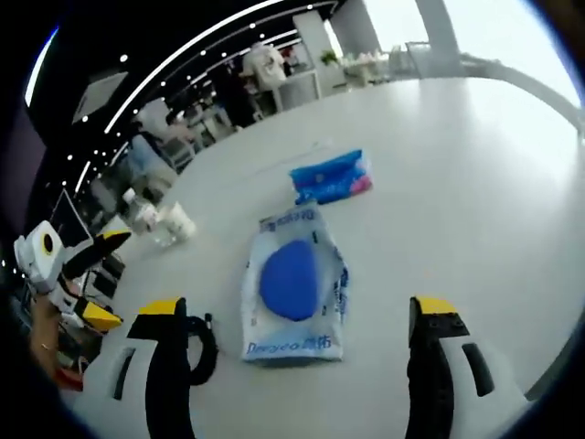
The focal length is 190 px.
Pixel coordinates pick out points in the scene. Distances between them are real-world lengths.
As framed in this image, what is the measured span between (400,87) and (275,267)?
3.073 feet

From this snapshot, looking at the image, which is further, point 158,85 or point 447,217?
point 158,85

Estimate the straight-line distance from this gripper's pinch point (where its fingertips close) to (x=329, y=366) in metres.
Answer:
0.092

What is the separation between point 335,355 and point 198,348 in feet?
0.626

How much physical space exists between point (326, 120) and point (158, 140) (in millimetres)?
2921

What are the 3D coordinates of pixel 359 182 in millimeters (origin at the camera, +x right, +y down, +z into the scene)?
(99, -52, 292)

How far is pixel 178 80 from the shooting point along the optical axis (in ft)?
12.063

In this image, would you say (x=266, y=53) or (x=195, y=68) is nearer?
(x=266, y=53)

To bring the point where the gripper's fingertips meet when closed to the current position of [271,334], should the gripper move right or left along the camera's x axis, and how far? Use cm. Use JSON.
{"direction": "left", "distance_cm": 3.7}

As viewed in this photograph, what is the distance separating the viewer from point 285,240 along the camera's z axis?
0.889 ft

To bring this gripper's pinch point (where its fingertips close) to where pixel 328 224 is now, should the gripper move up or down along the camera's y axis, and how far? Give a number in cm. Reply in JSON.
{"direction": "up", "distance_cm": 4.3}

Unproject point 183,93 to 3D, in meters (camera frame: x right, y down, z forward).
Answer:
(-1.912, -2.062, 2.382)

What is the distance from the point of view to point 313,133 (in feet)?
1.744

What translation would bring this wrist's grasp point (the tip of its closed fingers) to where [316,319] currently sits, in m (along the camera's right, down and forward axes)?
(0.009, 0.049, 0.047)

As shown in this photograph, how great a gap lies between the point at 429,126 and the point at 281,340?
51.8 cm

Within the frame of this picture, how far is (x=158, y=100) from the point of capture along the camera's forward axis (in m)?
3.629

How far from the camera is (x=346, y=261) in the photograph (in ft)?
0.726

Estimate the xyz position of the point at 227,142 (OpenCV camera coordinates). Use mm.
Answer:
(-361, -383, 916)

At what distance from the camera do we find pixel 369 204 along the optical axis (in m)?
0.269

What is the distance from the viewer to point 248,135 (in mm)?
823

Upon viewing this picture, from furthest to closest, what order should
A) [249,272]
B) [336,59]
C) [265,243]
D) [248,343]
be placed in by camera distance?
[336,59]
[265,243]
[249,272]
[248,343]

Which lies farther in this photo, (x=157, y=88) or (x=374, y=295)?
(x=157, y=88)

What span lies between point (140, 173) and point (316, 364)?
10.209 ft

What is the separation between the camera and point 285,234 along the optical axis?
0.910 ft

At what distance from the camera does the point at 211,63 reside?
375.8 cm

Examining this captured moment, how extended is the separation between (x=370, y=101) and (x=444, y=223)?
0.604 meters

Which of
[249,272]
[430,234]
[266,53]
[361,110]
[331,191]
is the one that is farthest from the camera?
[266,53]
